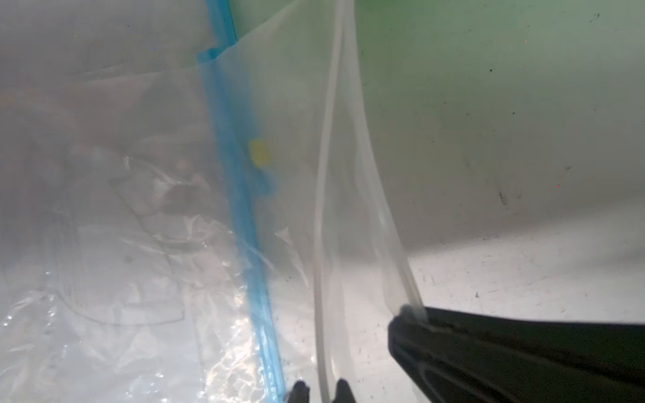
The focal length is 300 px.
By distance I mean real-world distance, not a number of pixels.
The straight-line distance between the point at (265, 159) and the point at (117, 145) is 3.2 in.
In the real scene, the point at (492, 237) and the point at (637, 329) are separated by 5.2 in, point to point.
From the lens, the point at (126, 342) is about 6.5 in away.
Between the point at (637, 329) and the point at (492, 237), the one that lies farther from the camera is the point at (492, 237).
The picture puts the point at (265, 159) at a depth of 6.9 in.
